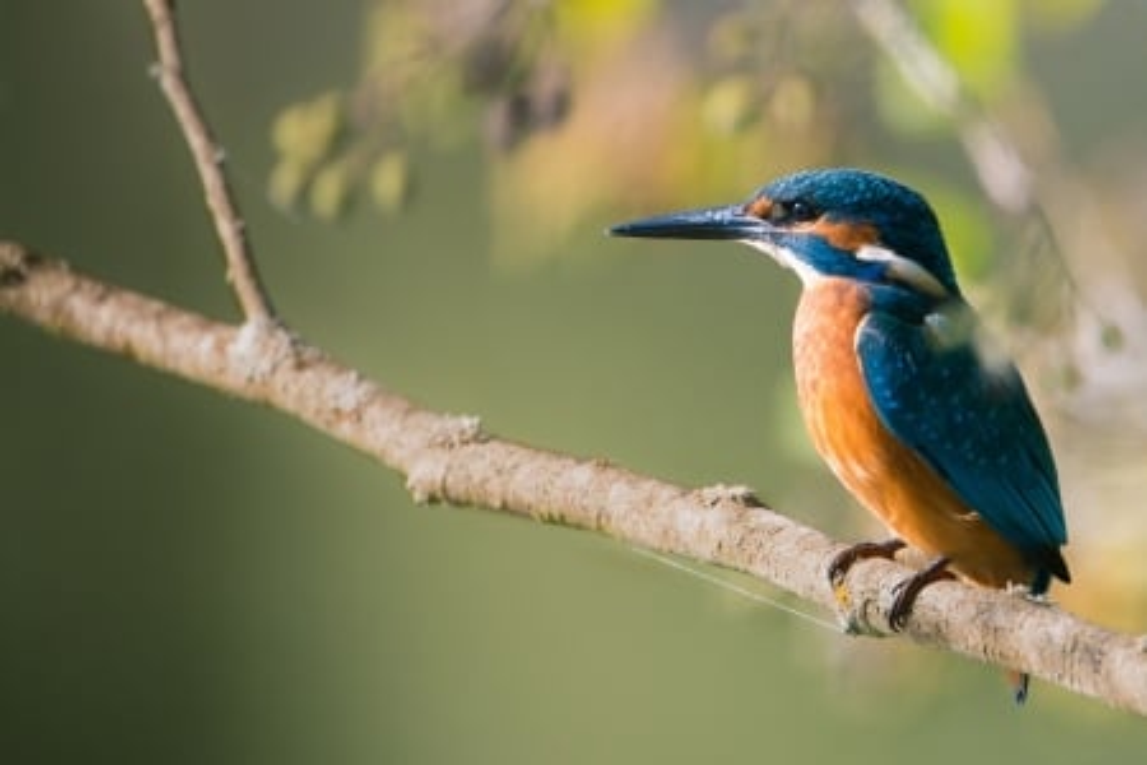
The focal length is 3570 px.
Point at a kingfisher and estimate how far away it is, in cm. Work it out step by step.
Location: (901, 383)
Endpoints: (783, 179), (1023, 699)
Size in pixels = √((1023 - 783)² + (699 - 179)²) = 573 px
True size ≈ 13.3 cm
Distance from the camera = focal length · true size / size in pixels = 3570 · 13.3 / 573 = 82.9 cm
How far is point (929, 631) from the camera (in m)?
0.762
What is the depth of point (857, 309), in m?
0.832
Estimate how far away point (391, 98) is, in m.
0.962
